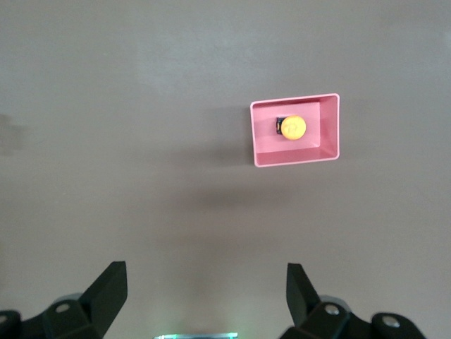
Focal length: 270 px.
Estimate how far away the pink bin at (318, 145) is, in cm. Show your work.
Real size ≈ 15.0 cm
Edge pixels: (253, 134), (338, 126)
Size in pixels = sqrt((338 - 253)^2 + (134 - 126)^2) = 85 px
Distance from the camera = focal length * real size / size in pixels = 270 * 15.0 / 85 = 47.6 cm
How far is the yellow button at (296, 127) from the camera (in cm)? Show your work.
Real size ≈ 3.9 cm
Edge pixels: (281, 127), (306, 127)
Size in pixels = 306 - 281 = 25 px
Distance from the camera = focal length * real size / size in pixels = 270 * 3.9 / 25 = 42.1 cm
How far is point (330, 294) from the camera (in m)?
0.61
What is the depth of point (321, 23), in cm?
47.0
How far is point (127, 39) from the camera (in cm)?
47.2
